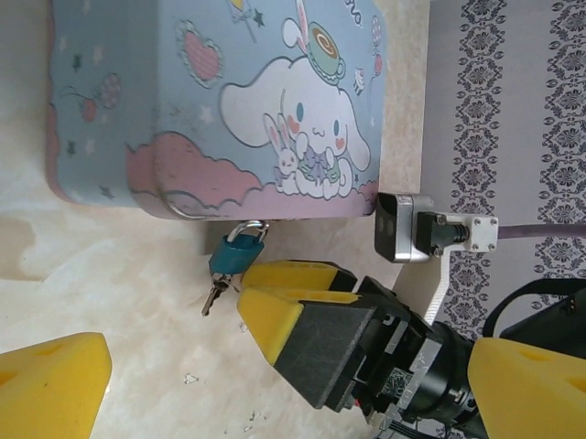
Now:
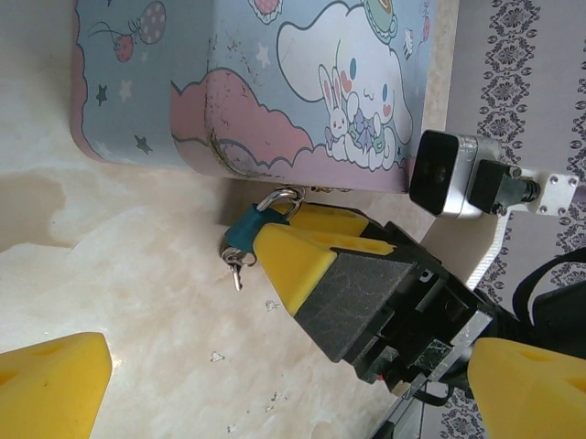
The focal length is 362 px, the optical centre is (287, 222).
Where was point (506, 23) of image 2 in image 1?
[475, 46]
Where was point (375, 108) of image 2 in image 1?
[327, 143]
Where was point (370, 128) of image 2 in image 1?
[322, 161]
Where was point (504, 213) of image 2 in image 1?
moved
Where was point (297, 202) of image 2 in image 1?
[263, 230]
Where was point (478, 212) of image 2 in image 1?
moved
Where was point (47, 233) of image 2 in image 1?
[17, 269]
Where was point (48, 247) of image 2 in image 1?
[19, 281]
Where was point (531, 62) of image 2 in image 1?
[500, 82]
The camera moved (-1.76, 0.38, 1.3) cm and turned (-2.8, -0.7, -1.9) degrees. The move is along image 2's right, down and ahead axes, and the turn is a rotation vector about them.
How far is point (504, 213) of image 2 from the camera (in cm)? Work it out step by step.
Same point in image 1: it moved, so can't triangulate
Depth by eye ≈ 16.9 cm
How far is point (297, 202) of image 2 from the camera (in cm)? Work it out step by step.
Same point in image 1: (263, 230)
Lens distortion: small
Corrected for the turn = (263, 230) rotated by (2.8, 0.7, 1.9) degrees = (267, 212)
Parallax in x = 267 − 297 = -30 px
Pixels from centre = 267 − 287 = -20 px
Depth = (focal length × move right − pixels from centre × move ahead) ÷ parallax = (362 × (-1.76) − (-20) × 1.3) ÷ (-30) = (-637.12 − (-26)) ÷ (-30) = -611.12 ÷ (-30) = 20.4 cm
